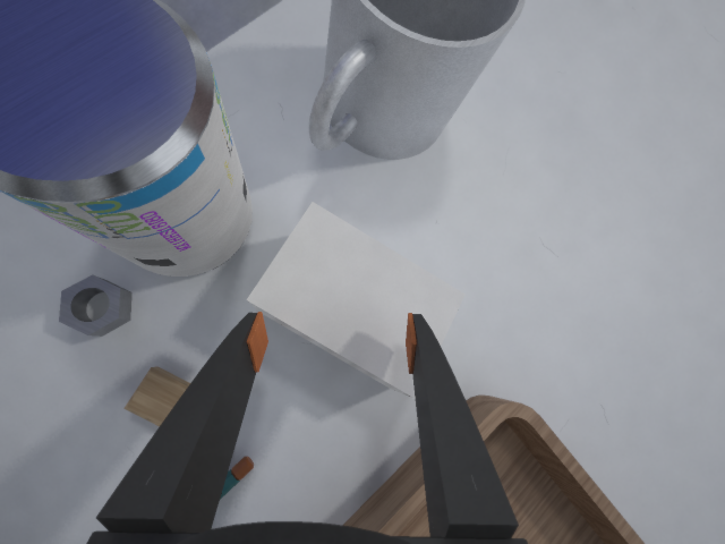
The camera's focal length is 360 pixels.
Where along the depth axis is the can near (120, 132), counting from the camera? Answer: 3.9in.
What is the distance between the camera and the block near (352, 296)? Answer: 6.6in.
Less than 30in from the camera: is that where the surface at (700, 193) is? Reply YES or NO. Answer: YES.
